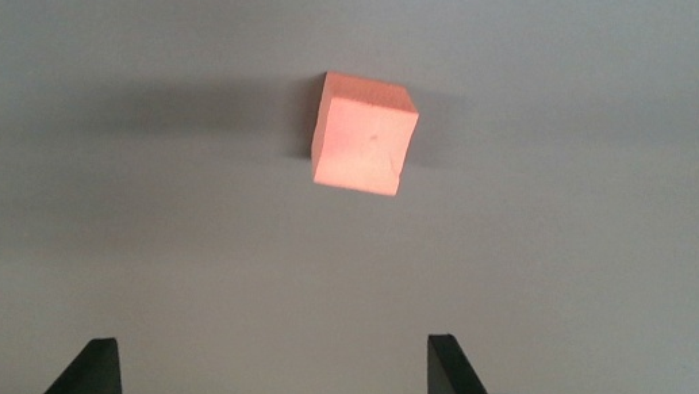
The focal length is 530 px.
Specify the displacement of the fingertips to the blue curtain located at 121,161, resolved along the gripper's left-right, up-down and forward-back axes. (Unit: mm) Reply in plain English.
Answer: I can't see the blue curtain here.
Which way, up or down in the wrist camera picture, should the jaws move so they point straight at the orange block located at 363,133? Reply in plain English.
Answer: Going by the hand-eye camera, the hand must shift toward the orange block located at 363,133 up.
